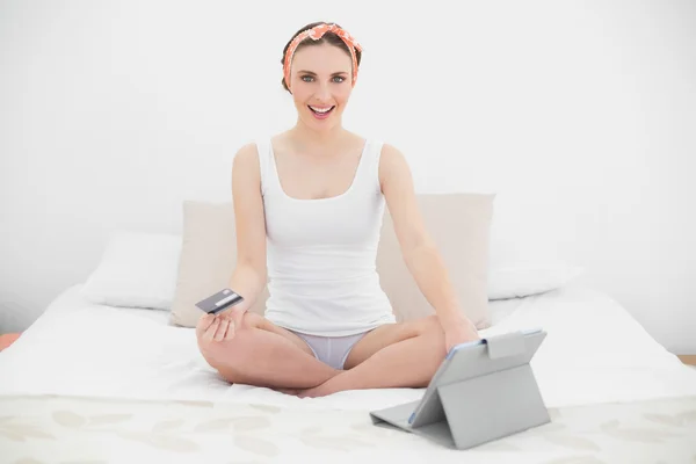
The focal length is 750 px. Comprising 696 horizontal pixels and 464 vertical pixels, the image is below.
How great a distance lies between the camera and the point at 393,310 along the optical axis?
2262 mm

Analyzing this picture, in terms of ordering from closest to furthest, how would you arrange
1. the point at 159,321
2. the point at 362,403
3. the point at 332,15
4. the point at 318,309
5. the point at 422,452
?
1. the point at 422,452
2. the point at 362,403
3. the point at 318,309
4. the point at 159,321
5. the point at 332,15

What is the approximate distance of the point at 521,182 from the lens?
2.84 metres

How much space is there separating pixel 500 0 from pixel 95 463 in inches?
90.2

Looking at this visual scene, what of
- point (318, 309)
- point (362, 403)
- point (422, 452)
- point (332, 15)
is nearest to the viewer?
point (422, 452)

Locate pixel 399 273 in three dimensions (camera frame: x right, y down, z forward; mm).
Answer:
(158, 126, 2289)

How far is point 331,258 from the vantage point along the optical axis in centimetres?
182

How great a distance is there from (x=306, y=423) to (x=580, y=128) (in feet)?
6.36

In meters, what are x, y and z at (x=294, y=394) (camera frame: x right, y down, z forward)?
(-0.12, 0.37, 1.67)

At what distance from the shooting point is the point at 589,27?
282 centimetres

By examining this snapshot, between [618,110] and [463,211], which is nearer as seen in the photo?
[463,211]

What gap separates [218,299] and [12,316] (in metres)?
1.71

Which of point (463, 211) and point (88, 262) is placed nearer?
point (463, 211)

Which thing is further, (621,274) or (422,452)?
(621,274)

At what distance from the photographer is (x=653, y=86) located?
2828 mm

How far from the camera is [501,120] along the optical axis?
2832mm

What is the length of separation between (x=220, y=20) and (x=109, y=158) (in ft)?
2.18

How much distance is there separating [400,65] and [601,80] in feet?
2.51

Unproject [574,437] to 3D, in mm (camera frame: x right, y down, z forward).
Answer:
(385, 349, 1266)

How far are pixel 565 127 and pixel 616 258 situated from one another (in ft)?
1.78

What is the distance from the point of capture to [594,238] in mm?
2865

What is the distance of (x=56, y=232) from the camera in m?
2.83

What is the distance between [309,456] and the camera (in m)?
1.18
